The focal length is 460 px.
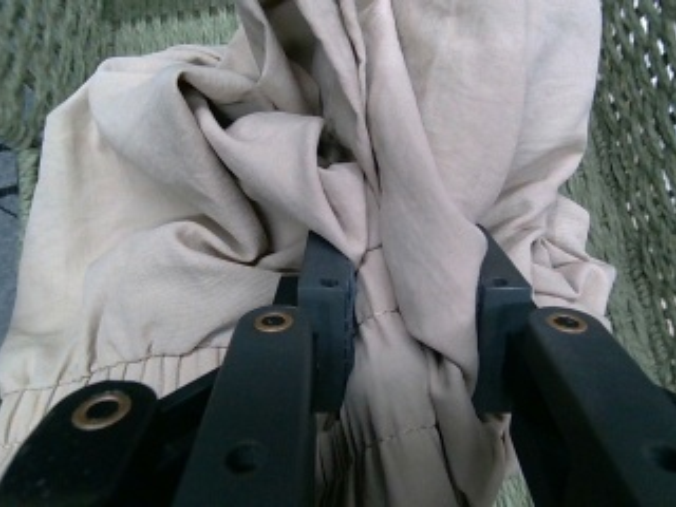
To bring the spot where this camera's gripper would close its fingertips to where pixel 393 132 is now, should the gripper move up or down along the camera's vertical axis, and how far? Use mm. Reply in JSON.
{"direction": "up", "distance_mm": 26}

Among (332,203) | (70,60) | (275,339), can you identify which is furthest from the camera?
(70,60)

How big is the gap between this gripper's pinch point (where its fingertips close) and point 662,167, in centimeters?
15.1

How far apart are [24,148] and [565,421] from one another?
0.633ft

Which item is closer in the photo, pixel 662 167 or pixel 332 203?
pixel 332 203

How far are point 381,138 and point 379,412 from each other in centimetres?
5.3

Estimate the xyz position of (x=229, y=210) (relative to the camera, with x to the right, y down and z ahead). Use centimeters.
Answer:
(-2.5, -1.0, 10.6)

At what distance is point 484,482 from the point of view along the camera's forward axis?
0.284 ft

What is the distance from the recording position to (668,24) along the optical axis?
17.6 cm

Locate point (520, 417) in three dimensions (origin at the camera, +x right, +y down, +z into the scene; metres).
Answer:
(0.033, 0.029, 0.080)

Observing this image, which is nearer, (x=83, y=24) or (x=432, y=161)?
(x=432, y=161)

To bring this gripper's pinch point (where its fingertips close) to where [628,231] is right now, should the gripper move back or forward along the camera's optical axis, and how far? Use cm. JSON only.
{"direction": "forward", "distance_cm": 10.3}

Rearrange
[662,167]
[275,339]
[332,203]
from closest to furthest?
[275,339] < [332,203] < [662,167]

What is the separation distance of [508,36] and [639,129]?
0.501 feet

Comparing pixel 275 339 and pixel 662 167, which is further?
pixel 662 167

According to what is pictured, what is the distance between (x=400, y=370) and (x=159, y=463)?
4.5 cm

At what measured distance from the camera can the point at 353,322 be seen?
0.094 m

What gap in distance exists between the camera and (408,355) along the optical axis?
3.53 inches

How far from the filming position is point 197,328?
11.0 centimetres

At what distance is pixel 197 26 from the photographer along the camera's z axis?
0.259m

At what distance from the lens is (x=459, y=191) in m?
0.093

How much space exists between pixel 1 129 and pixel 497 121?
0.533 ft

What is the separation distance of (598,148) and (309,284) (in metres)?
0.206

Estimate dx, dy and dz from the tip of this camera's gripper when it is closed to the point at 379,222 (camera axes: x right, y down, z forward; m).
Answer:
(-0.007, -0.008, -0.015)

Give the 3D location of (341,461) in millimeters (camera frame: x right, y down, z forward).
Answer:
(1, 41, 91)

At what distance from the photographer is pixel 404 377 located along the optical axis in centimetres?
8.8

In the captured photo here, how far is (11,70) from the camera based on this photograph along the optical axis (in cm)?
17.1
